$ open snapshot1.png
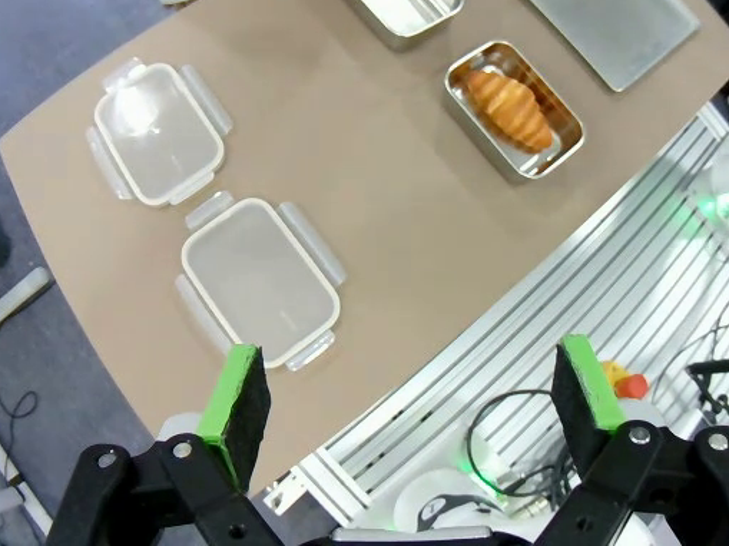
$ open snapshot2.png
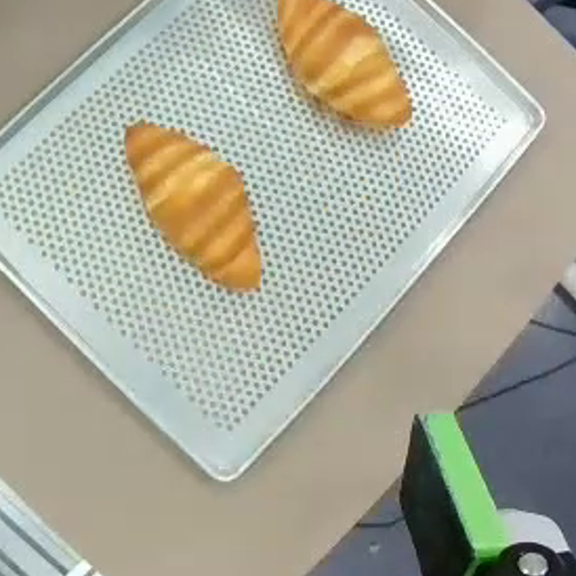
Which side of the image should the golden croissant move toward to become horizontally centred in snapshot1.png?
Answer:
left
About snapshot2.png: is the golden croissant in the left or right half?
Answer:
left
